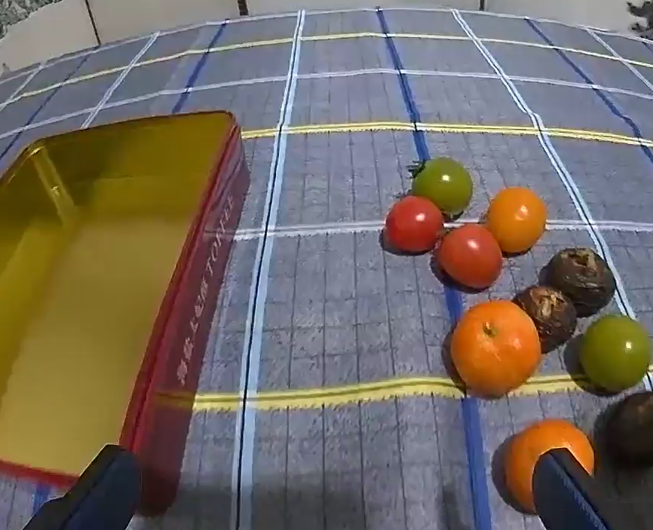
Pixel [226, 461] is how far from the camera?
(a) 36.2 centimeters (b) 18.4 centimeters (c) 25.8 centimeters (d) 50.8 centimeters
(b)
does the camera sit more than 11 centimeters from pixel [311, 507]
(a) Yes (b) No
(a)
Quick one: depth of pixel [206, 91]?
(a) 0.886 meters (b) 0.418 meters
(b)
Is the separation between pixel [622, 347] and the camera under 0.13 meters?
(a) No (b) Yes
(a)
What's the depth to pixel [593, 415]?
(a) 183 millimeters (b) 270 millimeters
(a)
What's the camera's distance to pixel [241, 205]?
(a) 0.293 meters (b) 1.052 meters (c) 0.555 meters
(a)
